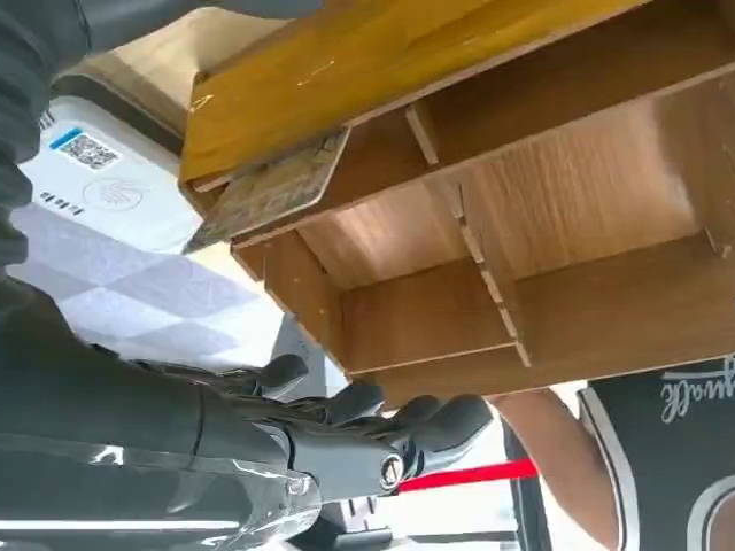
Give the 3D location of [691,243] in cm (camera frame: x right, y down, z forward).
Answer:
(16.1, -1.6, 24.7)

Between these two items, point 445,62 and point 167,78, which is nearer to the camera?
point 445,62

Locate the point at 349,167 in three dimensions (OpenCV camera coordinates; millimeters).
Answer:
(-7, -45, 209)

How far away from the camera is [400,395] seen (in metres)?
0.291

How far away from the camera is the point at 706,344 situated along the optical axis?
225 mm

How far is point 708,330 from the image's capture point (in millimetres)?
227

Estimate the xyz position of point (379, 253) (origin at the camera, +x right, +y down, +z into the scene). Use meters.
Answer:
(0.007, -0.013, 0.282)

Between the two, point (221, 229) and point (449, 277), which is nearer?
point (221, 229)

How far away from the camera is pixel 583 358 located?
249mm

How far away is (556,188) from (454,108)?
77 millimetres

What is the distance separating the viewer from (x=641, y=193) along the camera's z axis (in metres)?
0.236

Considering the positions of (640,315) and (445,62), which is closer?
(445,62)

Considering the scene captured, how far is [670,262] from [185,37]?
25.5 cm

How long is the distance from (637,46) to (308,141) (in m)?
0.118

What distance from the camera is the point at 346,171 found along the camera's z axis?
0.685 ft

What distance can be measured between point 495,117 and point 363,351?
151 millimetres

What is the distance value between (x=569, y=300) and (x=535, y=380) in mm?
46

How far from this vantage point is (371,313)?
0.957 feet

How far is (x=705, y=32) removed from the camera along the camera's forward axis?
15.9cm

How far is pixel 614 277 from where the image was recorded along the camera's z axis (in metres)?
0.258

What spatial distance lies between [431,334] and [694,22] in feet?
0.563
